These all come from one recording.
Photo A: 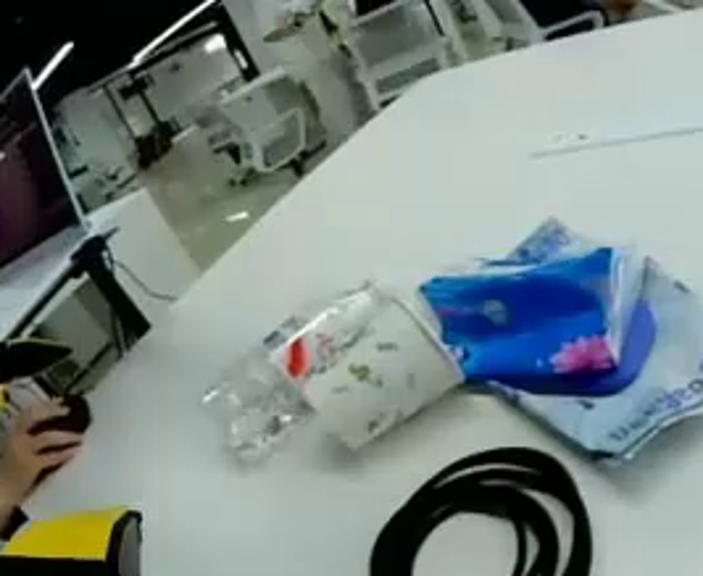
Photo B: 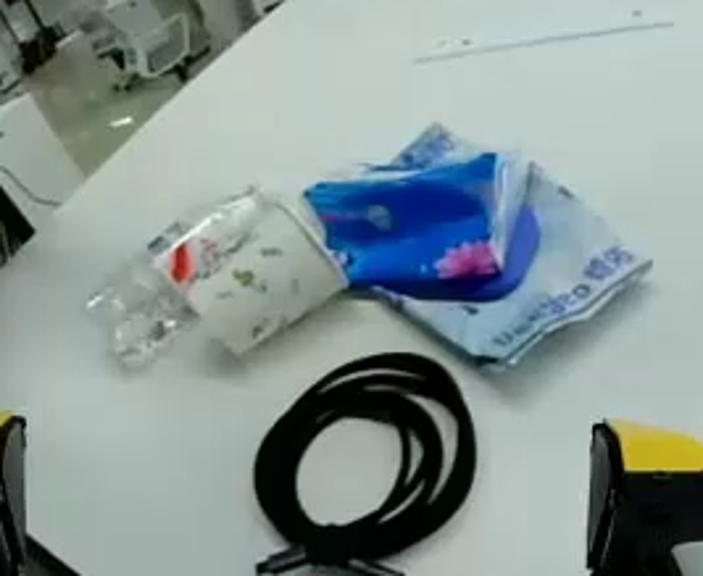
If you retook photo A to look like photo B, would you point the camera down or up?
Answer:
down
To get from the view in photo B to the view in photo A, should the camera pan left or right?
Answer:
left
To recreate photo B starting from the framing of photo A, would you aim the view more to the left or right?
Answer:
right
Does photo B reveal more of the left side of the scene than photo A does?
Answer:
no
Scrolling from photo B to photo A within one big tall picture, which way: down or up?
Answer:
up
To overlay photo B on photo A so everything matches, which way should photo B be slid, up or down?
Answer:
down
